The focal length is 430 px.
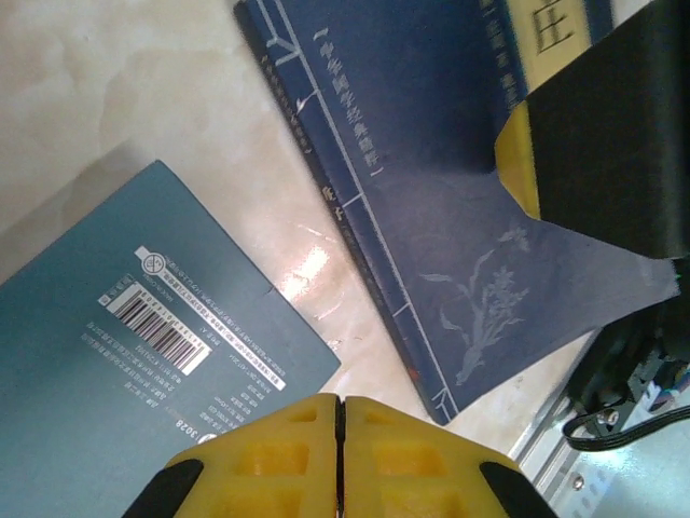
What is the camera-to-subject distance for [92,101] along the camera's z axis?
0.11 metres

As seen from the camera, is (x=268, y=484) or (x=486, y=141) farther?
(x=486, y=141)

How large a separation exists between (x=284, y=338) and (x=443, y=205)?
77 mm

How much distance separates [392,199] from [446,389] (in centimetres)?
9.1

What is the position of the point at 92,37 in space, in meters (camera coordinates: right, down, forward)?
(-0.064, -0.059, 0.110)

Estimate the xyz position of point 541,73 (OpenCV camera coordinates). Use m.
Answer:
(0.077, -0.071, 0.158)

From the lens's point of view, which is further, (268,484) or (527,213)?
(527,213)

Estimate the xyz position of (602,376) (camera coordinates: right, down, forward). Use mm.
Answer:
(165, 71, 261)

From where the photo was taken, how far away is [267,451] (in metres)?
0.07

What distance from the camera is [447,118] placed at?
151 mm

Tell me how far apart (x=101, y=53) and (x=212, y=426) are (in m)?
0.11

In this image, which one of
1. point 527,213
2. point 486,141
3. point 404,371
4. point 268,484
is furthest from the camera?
point 404,371

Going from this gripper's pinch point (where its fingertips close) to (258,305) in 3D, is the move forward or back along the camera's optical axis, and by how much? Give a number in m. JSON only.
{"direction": "forward", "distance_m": 0.039}

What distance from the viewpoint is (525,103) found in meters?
0.12

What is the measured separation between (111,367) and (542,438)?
0.808 ft

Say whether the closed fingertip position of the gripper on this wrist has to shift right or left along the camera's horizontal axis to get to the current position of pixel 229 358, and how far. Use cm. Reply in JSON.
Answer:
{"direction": "left", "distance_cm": 3.4}

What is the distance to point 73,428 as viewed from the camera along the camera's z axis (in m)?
0.11

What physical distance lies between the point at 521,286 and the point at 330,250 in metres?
0.09

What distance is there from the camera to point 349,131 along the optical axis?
0.459 ft

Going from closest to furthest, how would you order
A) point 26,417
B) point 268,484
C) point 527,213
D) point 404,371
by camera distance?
point 268,484
point 26,417
point 527,213
point 404,371

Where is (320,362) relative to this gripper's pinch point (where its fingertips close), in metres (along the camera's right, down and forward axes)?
(-0.007, 0.000, 0.055)

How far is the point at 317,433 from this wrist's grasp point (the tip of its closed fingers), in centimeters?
2.2

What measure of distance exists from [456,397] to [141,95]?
0.557 feet

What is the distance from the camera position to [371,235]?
15.3cm

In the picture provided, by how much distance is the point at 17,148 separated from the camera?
0.11 metres

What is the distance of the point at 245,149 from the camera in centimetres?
13.5

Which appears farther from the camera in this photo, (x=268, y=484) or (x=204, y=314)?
(x=204, y=314)
